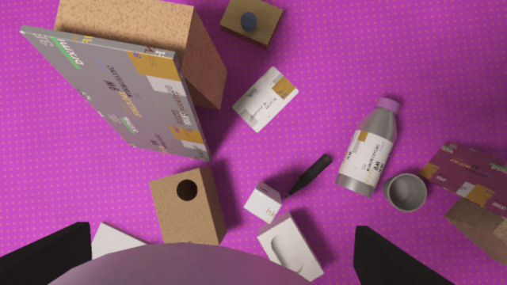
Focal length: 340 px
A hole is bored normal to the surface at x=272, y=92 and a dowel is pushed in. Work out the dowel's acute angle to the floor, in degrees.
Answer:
90 deg.
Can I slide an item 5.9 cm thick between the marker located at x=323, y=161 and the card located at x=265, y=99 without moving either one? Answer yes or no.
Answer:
Yes.
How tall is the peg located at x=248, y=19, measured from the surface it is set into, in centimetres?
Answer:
1.4 cm.
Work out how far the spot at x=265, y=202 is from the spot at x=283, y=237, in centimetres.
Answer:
10.3 cm.
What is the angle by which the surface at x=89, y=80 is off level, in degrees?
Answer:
72 deg.
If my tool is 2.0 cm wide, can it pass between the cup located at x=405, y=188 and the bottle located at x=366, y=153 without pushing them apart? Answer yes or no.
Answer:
No.
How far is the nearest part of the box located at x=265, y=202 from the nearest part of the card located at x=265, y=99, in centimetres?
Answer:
7.0 cm.
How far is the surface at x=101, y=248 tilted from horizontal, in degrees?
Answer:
0 deg.
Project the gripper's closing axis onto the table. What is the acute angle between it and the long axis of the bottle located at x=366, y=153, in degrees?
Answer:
68 deg.
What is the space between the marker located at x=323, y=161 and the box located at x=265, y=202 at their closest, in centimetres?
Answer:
0.9 cm.
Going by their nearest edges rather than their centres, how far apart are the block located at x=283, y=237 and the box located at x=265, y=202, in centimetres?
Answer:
1.7 cm.
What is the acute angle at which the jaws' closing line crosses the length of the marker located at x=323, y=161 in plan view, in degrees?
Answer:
44 deg.
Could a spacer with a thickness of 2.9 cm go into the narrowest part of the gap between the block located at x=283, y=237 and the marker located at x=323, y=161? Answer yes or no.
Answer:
No.
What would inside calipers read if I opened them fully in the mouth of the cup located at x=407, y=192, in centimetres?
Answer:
4.5 cm.
